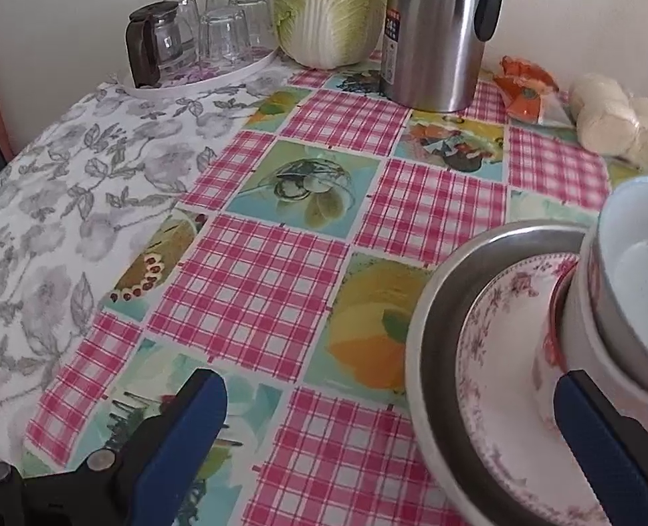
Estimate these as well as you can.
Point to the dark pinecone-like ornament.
not found
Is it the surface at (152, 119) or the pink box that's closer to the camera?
no pink box in this image
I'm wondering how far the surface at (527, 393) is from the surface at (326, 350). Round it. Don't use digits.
thirteen centimetres
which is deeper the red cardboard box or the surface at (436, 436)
not in frame
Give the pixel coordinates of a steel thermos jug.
(442, 7)
